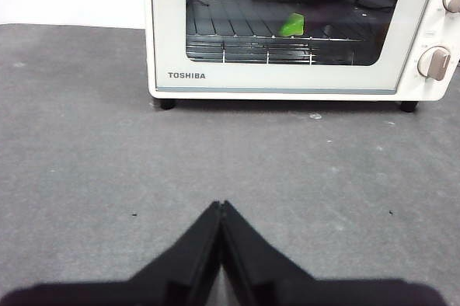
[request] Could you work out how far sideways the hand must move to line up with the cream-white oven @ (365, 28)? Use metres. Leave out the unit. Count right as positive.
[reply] 0.159
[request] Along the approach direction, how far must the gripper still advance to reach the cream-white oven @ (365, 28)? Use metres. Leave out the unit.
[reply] 0.305
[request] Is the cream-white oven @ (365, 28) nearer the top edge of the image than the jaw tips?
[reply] yes
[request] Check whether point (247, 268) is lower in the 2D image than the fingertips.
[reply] yes
